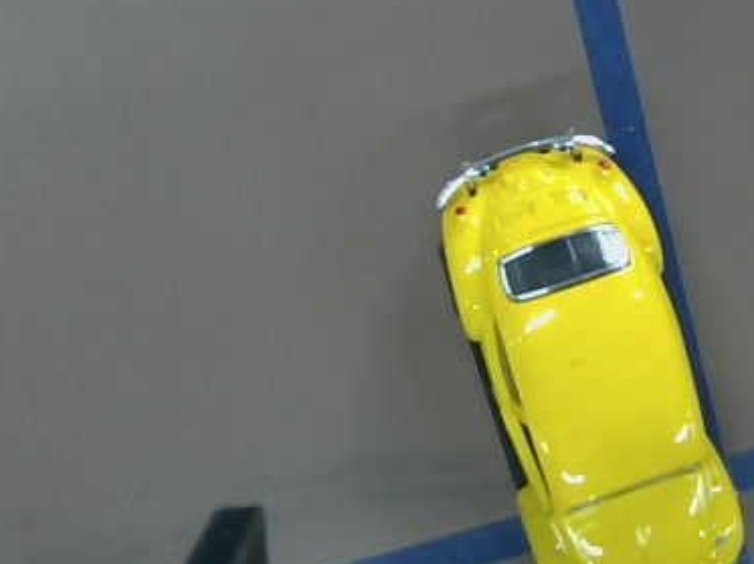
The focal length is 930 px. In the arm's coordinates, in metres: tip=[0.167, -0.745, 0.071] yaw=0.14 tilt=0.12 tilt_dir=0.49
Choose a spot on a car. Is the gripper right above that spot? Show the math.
Car: at (550, 245)
Where the gripper would land: (516, 452)
Gap right in the picture ≈ 0.006 m
Gap up in the picture ≈ 0.045 m
Picture right, in the arm's axes = (cos(yaw), sin(yaw)) = (cos(0.14), sin(0.14)) = (0.990, 0.140)
Picture up, in the arm's axes = (-sin(yaw), cos(yaw)) = (-0.140, 0.990)
Move = gap right · picture right + gap up · picture up = 0.006 · (0.990, 0.140) + 0.045 · (-0.140, 0.990) = (0.000, 0.045) m
Target = tip + move = (0.167, -0.745) + (0.000, 0.045) = (0.167, -0.700) m
Distance to move = √(0.000² + 0.045²) = 0.045 m
Lined up (within 0.02 m)? 0.045 ≥ 0.02, so no
